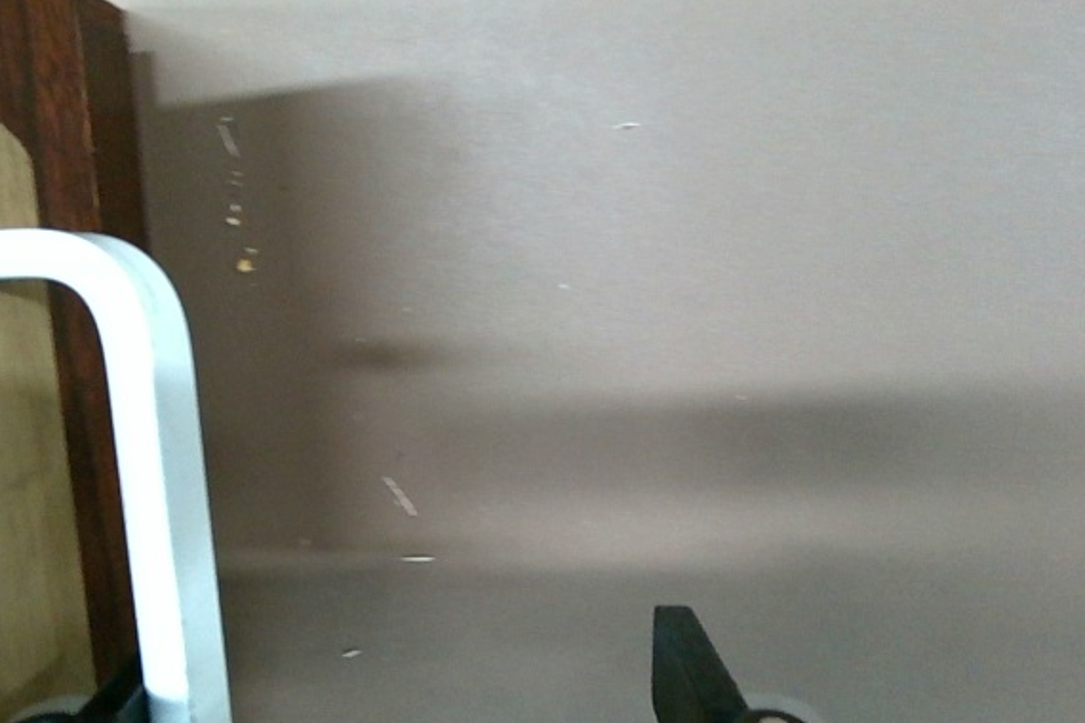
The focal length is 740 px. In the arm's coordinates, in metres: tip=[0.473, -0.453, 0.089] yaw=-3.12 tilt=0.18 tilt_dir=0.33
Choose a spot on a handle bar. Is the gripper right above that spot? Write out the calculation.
Handle bar: at (157, 510)
Going straight down, the gripper lands at: (502, 482)
Error right in the image ≈ -0.029 m
Error up in the image ≈ 0.046 m, after correcting for the viewing angle (in raw pixels, the point is below the landing spot)
Image right, in the arm's axes = (cos(yaw), sin(yaw)) = (cos(-3.12), sin(-3.12)) = (-1.000, -0.022)
Image up, in the arm's axes = (-sin(yaw), cos(yaw)) = (0.022, -1.000)
Move = error right × image right + error up × image up = -0.029 × (-1.000, -0.022) + 0.046 × (0.022, -1.000) = (0.030, -0.045) m
Target = tip + move = (0.473, -0.453) + (0.030, -0.045) = (0.503, -0.498) m
Length of the move = √(0.030² + (-0.045)²) = 0.054 m
Lined up (within 0.02 m)? 0.054 ≥ 0.02, so no
